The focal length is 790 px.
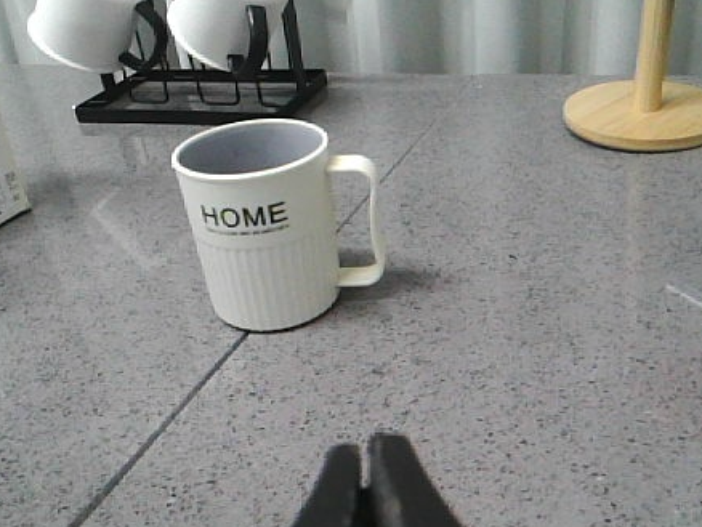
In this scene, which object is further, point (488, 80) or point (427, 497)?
point (488, 80)

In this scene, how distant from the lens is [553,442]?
1.117 feet

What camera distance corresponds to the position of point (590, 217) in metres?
0.514

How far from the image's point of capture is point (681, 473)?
31.8cm

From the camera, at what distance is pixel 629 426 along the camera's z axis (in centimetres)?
34.4

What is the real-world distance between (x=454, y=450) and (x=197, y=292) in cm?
20.7

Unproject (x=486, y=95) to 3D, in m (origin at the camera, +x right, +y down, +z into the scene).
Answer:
(0.126, -0.156, 0.737)

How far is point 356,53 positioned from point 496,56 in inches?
5.92

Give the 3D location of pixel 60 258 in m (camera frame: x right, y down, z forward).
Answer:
(-0.197, -0.003, 0.539)

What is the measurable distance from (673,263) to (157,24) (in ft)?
1.664

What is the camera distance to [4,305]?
19.43 inches

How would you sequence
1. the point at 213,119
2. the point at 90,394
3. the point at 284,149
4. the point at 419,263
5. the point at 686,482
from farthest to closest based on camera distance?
the point at 213,119 → the point at 419,263 → the point at 284,149 → the point at 90,394 → the point at 686,482

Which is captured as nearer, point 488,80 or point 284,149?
point 284,149

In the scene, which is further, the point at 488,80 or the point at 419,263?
the point at 488,80

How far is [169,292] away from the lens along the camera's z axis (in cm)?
48.6

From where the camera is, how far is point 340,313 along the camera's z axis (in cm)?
44.7

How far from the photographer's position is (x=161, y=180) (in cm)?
64.0

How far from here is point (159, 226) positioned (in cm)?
56.8

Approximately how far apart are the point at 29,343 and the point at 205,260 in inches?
4.59

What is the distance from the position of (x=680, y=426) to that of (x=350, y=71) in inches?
24.13

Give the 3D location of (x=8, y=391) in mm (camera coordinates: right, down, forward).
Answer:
(-178, 67, 414)

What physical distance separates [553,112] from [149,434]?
1.518ft

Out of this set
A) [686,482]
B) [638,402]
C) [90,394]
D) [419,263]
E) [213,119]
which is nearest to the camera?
[686,482]
